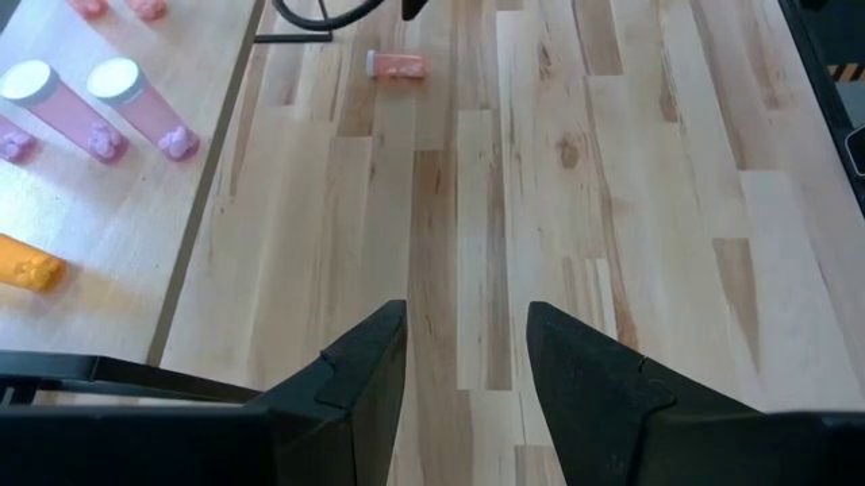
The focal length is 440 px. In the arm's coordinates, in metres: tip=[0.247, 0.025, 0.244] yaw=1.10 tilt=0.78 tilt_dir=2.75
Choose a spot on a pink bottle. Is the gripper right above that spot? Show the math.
Pink bottle: at (34, 88)
Going straight down, the gripper lands at: (474, 405)
Error right in the image ≈ -0.314 m
Error up in the image ≈ 0.209 m
Image right, in the arm's axes = (cos(yaw), sin(yaw)) = (cos(1.10), sin(1.10)) = (0.454, 0.891)
Image up, in the arm's axes = (-sin(yaw), cos(yaw)) = (-0.891, 0.454)
Move = error right × image right + error up × image up = -0.314 × (0.454, 0.891) + 0.209 × (-0.891, 0.454) = (-0.329, -0.185) m
New position = tip + move = (0.247, 0.025) + (-0.329, -0.185) = (-0.082, -0.160) m
Length of the move = √((-0.329)² + (-0.185)²) = 0.377 m
Lined up (within 0.02 m)? 0.377 ≥ 0.02, so no
